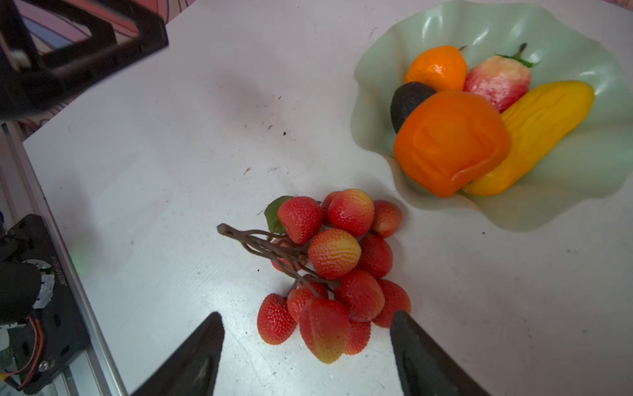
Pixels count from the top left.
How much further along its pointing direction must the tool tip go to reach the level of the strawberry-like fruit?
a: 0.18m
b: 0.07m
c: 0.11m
a
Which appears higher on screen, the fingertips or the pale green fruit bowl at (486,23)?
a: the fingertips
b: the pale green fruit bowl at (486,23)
b
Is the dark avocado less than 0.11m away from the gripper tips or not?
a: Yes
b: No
b
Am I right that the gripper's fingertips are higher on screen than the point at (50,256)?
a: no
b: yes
a
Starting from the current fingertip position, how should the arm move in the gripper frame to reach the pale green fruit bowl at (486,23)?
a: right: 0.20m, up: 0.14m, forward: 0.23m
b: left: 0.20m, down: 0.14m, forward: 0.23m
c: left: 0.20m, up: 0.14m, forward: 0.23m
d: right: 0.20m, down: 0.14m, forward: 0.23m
a
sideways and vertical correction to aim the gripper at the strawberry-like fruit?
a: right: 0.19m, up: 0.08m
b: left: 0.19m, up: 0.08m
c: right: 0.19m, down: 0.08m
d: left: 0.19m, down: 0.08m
a
